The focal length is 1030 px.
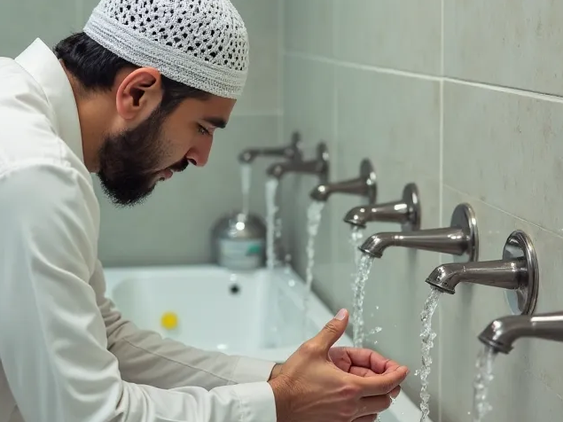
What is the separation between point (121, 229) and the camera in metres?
2.76

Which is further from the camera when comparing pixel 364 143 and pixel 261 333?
pixel 261 333

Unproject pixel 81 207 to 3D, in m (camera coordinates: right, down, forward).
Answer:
(-0.23, 0.00, 1.17)

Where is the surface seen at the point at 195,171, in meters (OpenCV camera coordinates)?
(-0.23, -0.11, 2.77)

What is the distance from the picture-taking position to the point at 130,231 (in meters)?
2.77

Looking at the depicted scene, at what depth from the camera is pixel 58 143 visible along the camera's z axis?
1.19m

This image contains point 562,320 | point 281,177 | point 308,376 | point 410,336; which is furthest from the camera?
point 281,177

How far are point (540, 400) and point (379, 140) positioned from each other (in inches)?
28.9

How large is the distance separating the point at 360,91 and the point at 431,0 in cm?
42

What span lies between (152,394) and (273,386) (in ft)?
0.51

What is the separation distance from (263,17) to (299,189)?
20.2 inches

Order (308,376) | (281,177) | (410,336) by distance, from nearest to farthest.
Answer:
(308,376) < (410,336) < (281,177)

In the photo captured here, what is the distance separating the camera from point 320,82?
232 cm

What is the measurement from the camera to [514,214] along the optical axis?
1.27 metres

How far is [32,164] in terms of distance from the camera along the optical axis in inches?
44.8

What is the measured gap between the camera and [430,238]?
141cm

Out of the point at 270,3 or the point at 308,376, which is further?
the point at 270,3

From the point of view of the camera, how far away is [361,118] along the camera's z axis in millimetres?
1968

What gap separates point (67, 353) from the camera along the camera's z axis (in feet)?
3.79

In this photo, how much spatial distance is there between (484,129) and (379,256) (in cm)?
22

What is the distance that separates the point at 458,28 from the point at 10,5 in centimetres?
156

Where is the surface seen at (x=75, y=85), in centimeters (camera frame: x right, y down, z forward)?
(-28, -17, 138)

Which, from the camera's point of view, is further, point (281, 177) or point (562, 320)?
point (281, 177)
